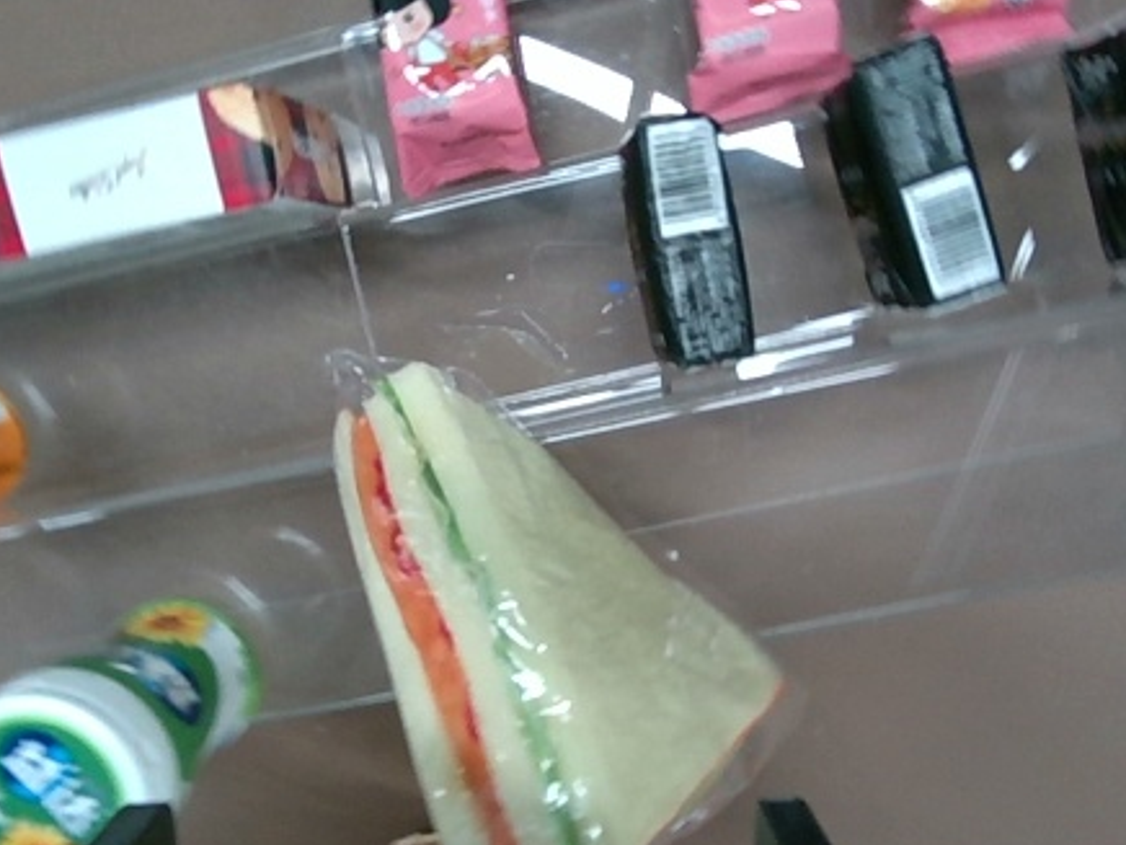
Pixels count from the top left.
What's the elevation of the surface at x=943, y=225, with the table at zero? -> Its height is 14.4 cm.
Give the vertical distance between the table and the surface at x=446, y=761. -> It's 22.2 cm up.
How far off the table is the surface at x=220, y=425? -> Its height is 0.0 cm.
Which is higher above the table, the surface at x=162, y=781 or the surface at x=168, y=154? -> The surface at x=162, y=781 is higher.
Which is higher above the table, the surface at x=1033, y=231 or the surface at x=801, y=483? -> The surface at x=1033, y=231 is higher.
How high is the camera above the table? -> It's 44.1 cm up.
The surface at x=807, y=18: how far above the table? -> It's 6.8 cm up.
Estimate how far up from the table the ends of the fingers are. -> The tips are 29.9 cm up.
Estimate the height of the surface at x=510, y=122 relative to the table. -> Its height is 6.3 cm.
